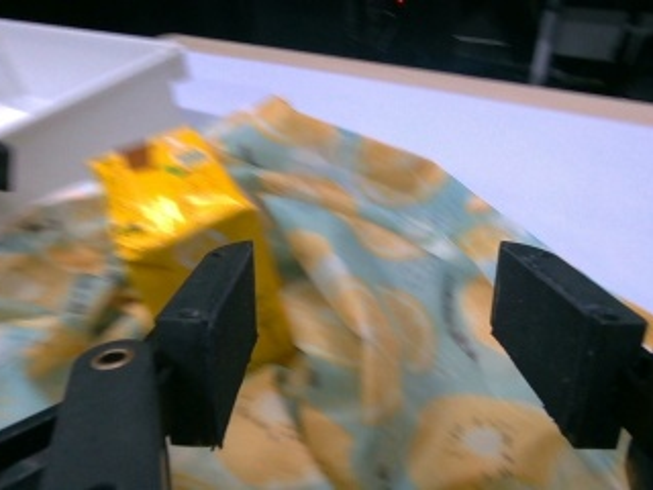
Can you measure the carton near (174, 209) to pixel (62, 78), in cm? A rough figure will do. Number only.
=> 41
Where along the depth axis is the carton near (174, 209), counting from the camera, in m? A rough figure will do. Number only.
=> 0.14
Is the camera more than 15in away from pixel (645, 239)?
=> no
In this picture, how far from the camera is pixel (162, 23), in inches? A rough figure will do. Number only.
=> 59
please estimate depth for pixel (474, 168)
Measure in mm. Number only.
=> 319
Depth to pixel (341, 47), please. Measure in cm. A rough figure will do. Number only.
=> 174
